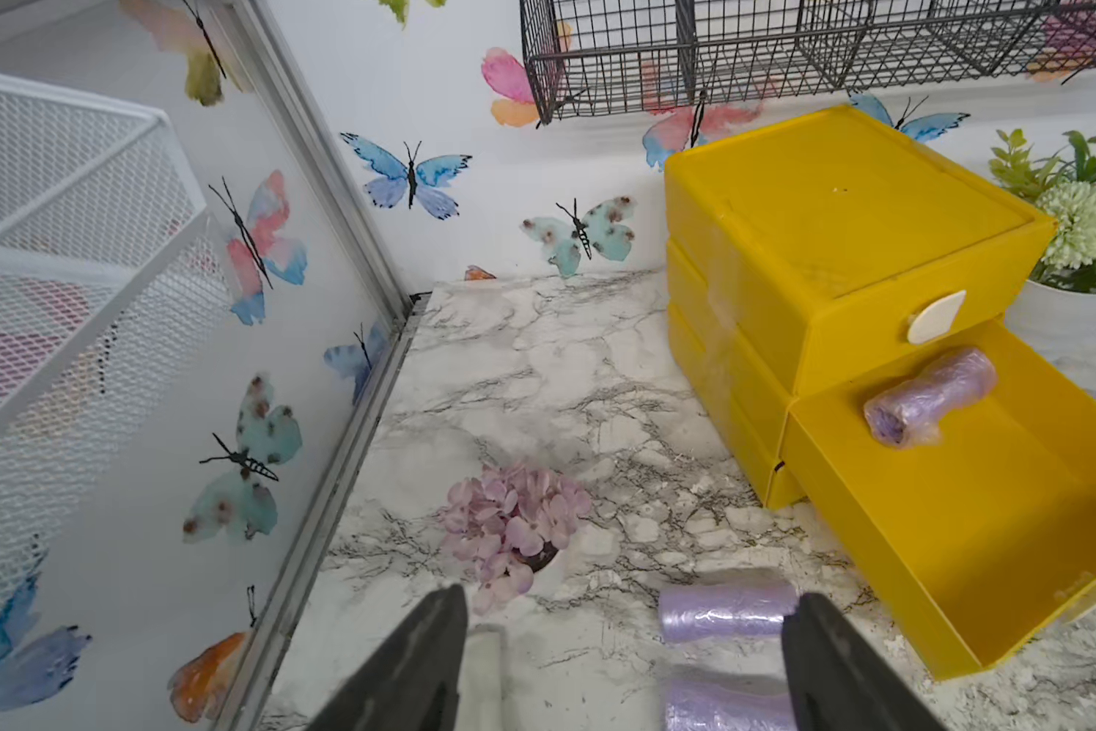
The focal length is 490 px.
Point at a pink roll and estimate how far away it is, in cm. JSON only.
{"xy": [737, 608], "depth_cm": 35.7}
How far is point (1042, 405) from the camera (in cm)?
36.2
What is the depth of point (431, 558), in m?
0.430
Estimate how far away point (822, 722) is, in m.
0.078
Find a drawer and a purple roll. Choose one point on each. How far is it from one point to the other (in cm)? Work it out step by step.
Drawer: at (829, 226), depth ~ 32.2 cm
Purple roll: at (957, 379), depth ~ 36.8 cm
Offset in the image plane ~ 15.1 cm
Depth offset = 36.8 - 32.2 = 4.6 cm
Distance = sqrt(offset in the image plane**2 + depth offset**2) = sqrt(15.1**2 + 4.6**2) = 15.8 cm
